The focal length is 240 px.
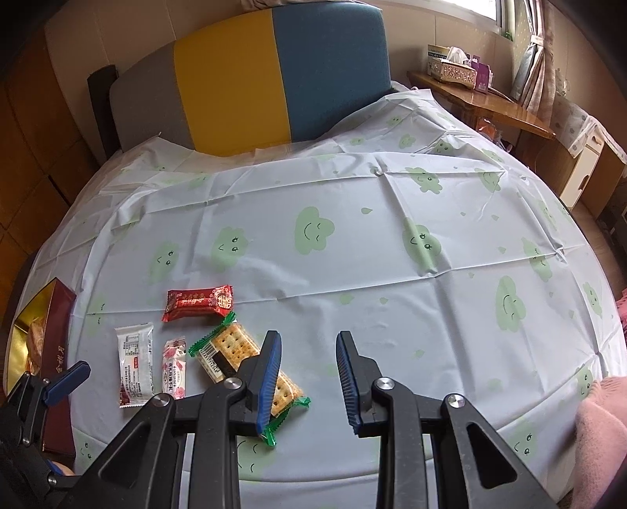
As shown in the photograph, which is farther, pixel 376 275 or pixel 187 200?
pixel 187 200

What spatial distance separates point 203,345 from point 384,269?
0.611 feet

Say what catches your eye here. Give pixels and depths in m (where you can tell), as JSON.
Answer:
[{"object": "cracker pack", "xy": [231, 351], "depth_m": 0.184}, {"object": "pink sleeve", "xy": [604, 431]}, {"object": "red packet", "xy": [200, 302], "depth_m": 0.215}]

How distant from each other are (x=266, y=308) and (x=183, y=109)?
86.1 cm

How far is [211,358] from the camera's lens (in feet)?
0.595

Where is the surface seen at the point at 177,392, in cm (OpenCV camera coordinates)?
(-11.2, 10.2, 16.7)

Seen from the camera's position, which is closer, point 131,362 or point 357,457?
point 357,457

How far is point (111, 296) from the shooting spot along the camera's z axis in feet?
0.805

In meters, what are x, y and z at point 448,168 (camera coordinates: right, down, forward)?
(0.223, -0.167, 0.309)

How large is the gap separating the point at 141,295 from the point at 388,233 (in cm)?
29.9

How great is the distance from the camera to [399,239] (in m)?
0.246

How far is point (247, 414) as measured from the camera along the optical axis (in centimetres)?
6.6

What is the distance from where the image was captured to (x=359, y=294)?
218 millimetres

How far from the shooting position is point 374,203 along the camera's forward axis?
28.0 cm

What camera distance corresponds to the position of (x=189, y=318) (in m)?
0.222

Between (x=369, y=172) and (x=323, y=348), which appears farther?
(x=369, y=172)

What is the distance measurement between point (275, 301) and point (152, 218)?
0.253 metres

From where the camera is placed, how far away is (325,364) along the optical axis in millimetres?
187
